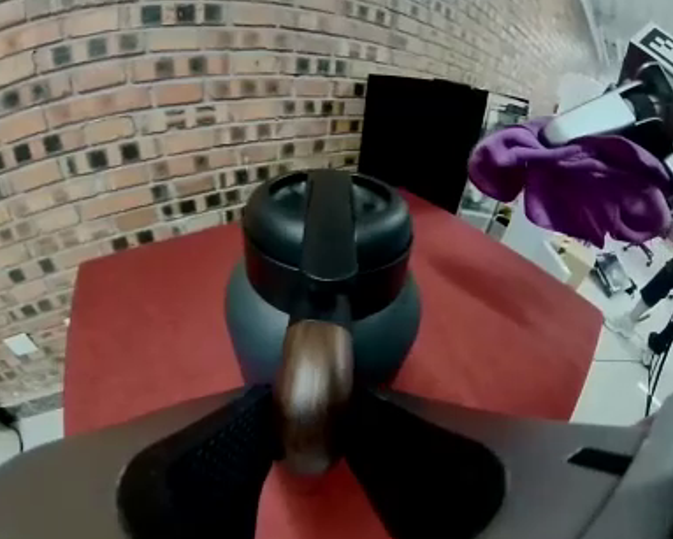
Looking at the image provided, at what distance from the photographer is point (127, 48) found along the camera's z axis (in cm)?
33.7

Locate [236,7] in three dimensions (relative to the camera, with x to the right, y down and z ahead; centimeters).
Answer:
(-21.5, -60.3, 41.4)

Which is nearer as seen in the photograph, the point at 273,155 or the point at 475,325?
the point at 475,325

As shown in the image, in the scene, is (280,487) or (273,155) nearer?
(280,487)

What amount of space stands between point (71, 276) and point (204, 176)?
1.579 feet

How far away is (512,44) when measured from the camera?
1118 mm

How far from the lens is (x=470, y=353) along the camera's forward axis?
0.33 m

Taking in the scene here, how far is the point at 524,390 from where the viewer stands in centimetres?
29.0

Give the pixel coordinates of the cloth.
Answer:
[570,179]

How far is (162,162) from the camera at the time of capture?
537 mm

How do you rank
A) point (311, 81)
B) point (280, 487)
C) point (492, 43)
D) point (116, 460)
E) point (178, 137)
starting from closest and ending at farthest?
point (116, 460) < point (280, 487) < point (178, 137) < point (311, 81) < point (492, 43)

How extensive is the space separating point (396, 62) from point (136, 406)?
1.12m

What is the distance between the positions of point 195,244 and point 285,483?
0.39 m

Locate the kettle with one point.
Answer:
(325, 267)

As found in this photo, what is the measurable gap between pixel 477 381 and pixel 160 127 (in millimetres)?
768

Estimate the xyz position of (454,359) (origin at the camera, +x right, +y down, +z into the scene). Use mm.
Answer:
(150, 115, 322)

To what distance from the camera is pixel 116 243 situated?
1.872ft

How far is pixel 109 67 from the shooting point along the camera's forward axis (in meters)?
0.34

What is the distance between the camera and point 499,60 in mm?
1127
